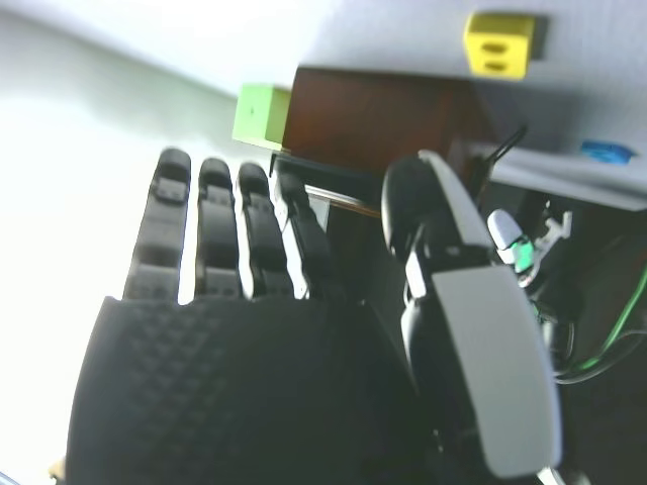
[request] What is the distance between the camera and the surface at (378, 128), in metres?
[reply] 0.22 metres
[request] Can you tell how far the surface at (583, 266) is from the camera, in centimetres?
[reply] 67 centimetres
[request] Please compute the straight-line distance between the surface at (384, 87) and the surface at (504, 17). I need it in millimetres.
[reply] 103 millimetres
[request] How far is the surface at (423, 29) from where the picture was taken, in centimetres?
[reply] 15 centimetres
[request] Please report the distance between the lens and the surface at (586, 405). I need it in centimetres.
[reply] 68 centimetres
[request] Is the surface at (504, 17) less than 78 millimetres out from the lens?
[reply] Nope
